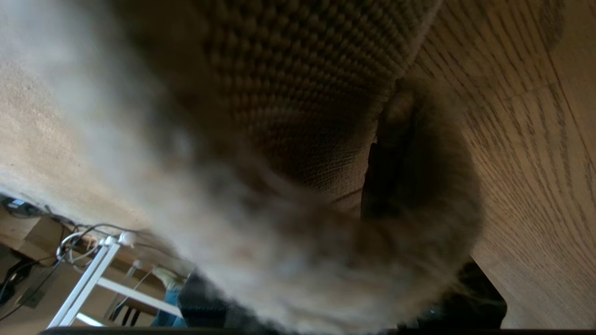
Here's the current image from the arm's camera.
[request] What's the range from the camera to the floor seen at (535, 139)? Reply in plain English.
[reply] It's 19.5 centimeters away.
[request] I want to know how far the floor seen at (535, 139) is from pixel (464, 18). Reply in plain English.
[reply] Estimated: 10.5 centimeters.
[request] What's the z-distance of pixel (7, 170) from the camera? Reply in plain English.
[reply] Roughly 67.9 centimeters.
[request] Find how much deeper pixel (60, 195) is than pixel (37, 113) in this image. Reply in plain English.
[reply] Around 34.0 centimeters deeper.
